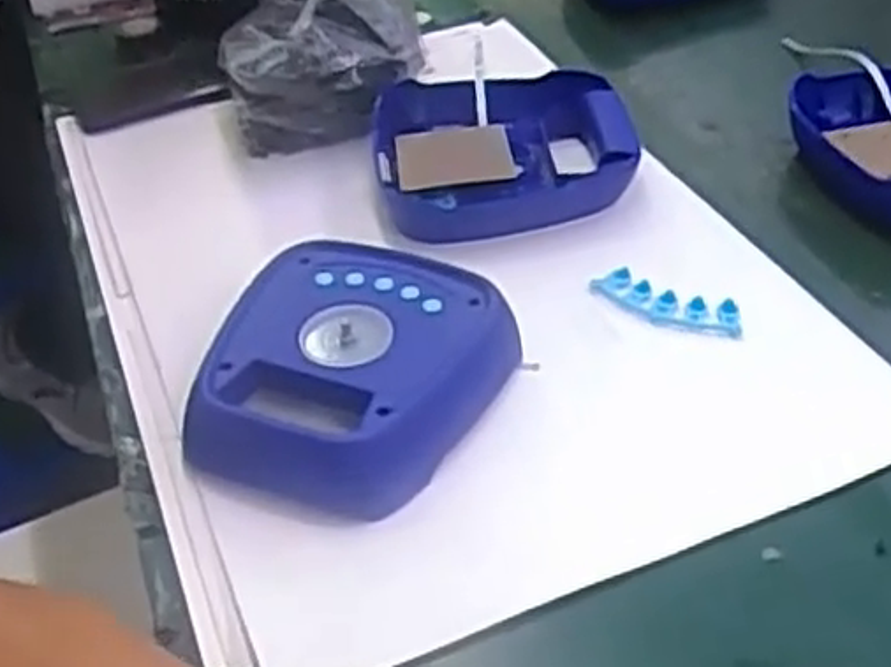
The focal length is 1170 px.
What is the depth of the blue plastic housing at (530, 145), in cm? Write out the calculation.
Edge pixels: (373, 164), (640, 148)
Real span ≈ 19.1 cm
Span in pixels = sqrt((640 - 373)^2 + (164 - 148)^2) = 267 px
Depth = focal length * real span / span in pixels = 1170 * 19.1 / 267 = 83.7 cm
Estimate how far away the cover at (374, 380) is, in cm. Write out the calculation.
Edge pixels: (218, 328), (482, 415)
Real span ≈ 15.6 cm
Span in pixels = sqrt((482 - 218)^2 + (415 - 328)^2) = 278 px
Depth = focal length * real span / span in pixels = 1170 * 15.6 / 278 = 65.7 cm
